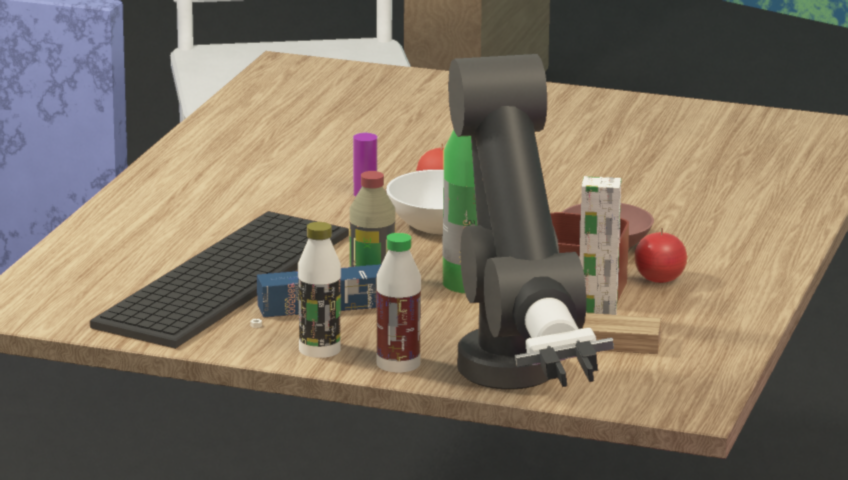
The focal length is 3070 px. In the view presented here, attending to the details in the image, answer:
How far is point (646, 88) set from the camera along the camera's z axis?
700.9 cm

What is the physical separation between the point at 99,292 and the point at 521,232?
65.8 centimetres

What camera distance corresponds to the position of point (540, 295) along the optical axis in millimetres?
3574

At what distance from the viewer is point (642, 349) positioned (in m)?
3.84

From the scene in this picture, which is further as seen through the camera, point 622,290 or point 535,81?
point 622,290

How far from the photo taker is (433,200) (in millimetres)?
4277

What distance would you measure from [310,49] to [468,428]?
88.3 cm

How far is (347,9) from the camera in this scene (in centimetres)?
753.9

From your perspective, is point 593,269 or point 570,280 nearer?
point 570,280

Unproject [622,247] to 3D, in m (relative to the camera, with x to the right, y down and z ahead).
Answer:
(0.258, 0.010, 3.985)

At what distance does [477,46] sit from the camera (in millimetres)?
6563

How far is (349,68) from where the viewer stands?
15.916ft

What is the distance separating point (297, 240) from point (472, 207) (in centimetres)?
29.1

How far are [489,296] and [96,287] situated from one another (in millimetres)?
626

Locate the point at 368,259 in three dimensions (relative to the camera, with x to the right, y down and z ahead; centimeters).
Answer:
(-7.2, 2.5, 399.5)

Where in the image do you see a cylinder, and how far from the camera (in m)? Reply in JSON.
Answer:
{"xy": [364, 157], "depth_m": 4.305}

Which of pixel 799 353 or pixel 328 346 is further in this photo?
pixel 799 353

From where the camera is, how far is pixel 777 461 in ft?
17.15
